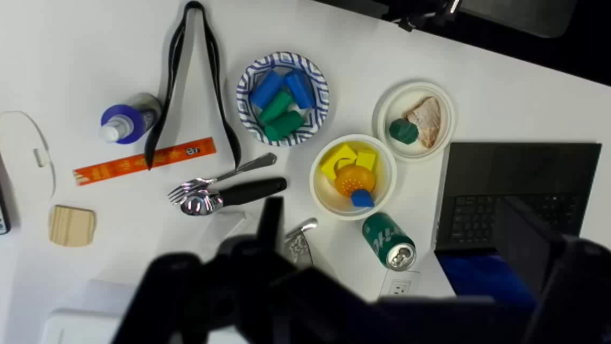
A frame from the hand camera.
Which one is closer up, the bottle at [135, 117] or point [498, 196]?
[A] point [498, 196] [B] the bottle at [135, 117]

B

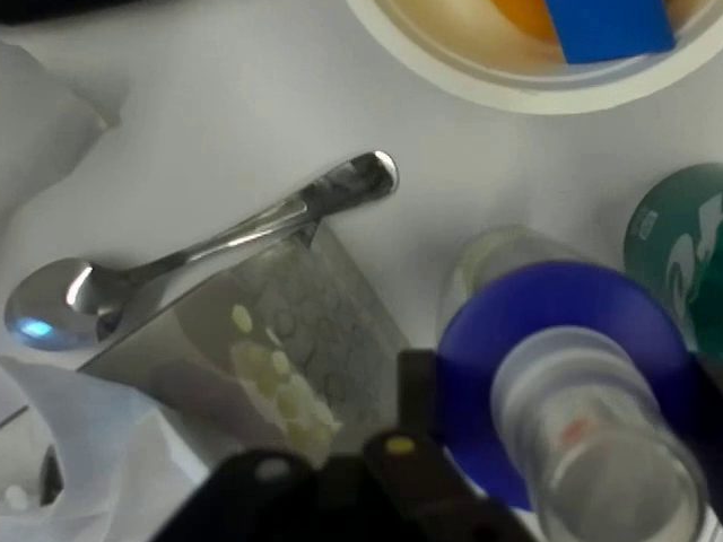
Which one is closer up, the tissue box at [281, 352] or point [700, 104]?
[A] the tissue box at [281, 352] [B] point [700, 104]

A

